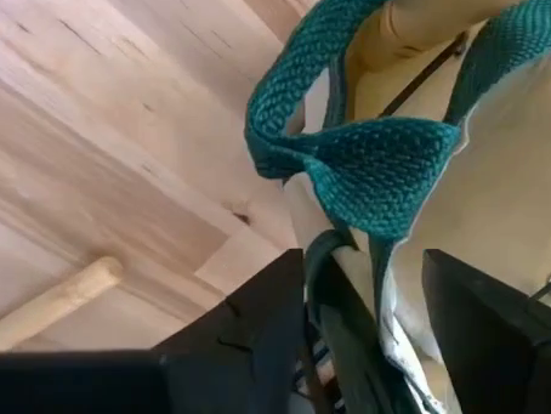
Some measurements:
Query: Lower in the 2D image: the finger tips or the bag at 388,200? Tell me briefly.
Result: The finger tips are lower in the 2D image.
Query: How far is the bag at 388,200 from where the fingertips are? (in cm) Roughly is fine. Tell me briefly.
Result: Straight-line range from the fingertips to the bag at 388,200: 3 centimeters.
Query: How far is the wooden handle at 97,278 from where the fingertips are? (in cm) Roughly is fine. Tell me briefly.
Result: Straight-line range from the fingertips to the wooden handle at 97,278: 18 centimeters.
